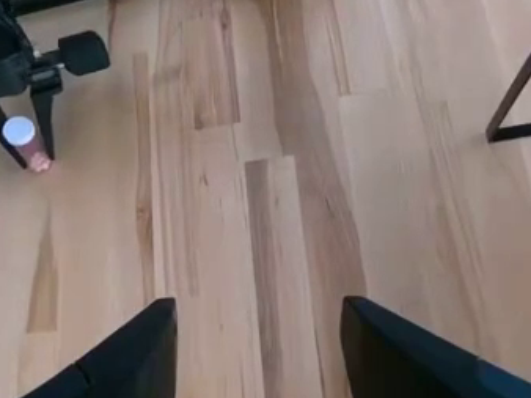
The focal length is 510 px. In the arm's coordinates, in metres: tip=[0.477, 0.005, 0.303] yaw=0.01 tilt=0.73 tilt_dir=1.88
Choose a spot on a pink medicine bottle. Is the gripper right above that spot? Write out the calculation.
Pink medicine bottle: pixel (24, 140)
Where the gripper would land: (334, 379)
Offset right in the image ≈ -0.245 m
Offset up in the image ≈ 0.197 m
Image right, in the arm's axes = (cos(yaw), sin(yaw)) = (cos(0.01), sin(0.01)) = (1.000, 0.010)
Image up, in the arm's axes = (-sin(yaw), cos(yaw)) = (-0.010, 1.000)
Move = offset right × image right + offset up × image up = -0.245 × (1.000, 0.010) + 0.197 × (-0.010, 1.000) = (-0.247, 0.195) m
Goal = tip + move = (0.477, 0.005) + (-0.247, 0.195) = (0.230, 0.200) m
Length of the move = √((-0.247)² + 0.195²) = 0.315 m
Lined up (within 0.02 m)? 0.315 ≥ 0.02, so no
